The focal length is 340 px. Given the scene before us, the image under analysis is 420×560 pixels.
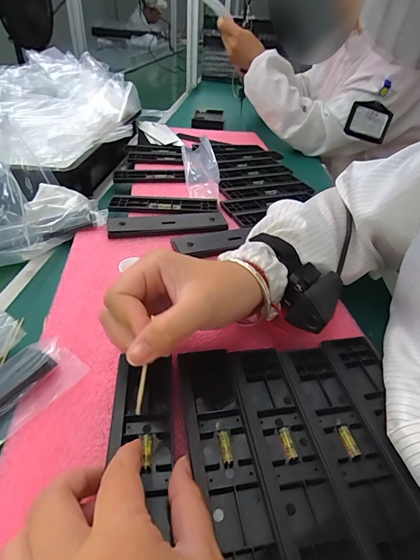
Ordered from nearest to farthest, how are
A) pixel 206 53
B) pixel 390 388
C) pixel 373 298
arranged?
pixel 390 388, pixel 373 298, pixel 206 53

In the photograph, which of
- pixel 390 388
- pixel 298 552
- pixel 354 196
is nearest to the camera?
pixel 298 552

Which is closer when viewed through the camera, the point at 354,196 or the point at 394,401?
the point at 394,401

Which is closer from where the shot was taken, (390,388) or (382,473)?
(382,473)

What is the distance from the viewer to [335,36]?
80.2 cm

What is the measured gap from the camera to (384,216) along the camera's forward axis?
1.010ft

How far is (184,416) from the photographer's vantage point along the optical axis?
9.62 inches

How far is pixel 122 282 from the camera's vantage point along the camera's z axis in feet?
0.75

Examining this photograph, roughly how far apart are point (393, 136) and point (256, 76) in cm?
36.7

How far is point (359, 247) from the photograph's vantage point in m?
0.34

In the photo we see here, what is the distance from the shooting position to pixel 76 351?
0.29 meters

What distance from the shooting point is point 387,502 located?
200mm

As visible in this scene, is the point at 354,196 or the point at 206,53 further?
the point at 206,53

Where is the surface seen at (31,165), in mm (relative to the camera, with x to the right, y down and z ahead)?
(-256, -165, 484)

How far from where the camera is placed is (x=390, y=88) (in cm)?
73.8

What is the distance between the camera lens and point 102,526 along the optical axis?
137mm

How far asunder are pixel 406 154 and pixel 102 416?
0.36 m

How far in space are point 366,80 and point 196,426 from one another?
2.774 feet

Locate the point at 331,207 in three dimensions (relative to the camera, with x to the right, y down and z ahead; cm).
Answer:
(13.0, -7.8, 36.2)

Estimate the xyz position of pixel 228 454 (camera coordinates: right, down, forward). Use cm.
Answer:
(1.2, 11.5, 22.2)

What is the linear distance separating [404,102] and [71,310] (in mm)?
859

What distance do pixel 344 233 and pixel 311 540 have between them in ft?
0.87

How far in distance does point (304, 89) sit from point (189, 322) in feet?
3.84
